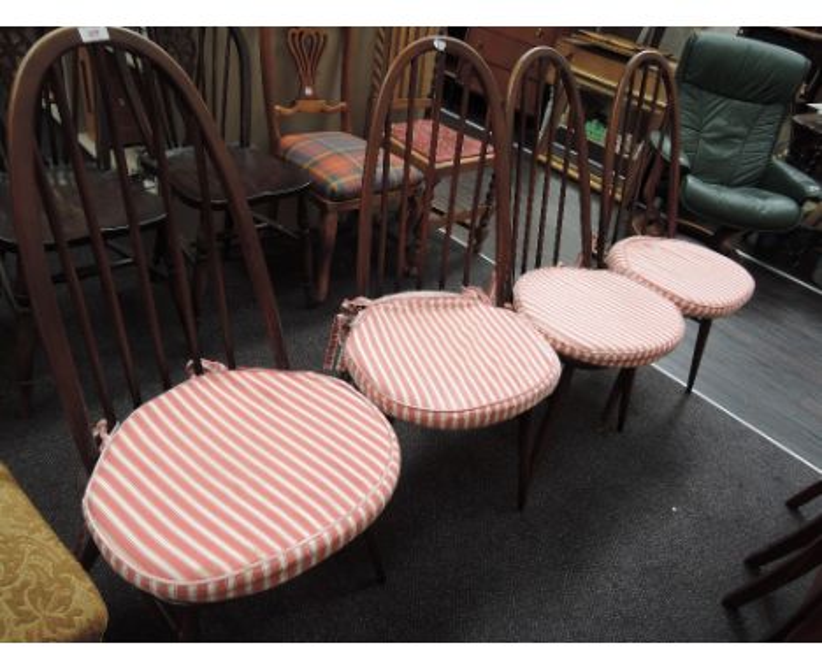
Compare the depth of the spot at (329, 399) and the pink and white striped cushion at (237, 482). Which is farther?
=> the spot at (329, 399)
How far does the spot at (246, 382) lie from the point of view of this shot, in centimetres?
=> 110.8 centimetres
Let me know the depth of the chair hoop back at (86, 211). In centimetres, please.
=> 97.4 centimetres
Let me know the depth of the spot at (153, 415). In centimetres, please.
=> 102.7 centimetres
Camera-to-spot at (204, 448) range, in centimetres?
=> 98.9 centimetres
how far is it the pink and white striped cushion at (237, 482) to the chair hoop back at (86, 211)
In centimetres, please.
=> 38.1 centimetres
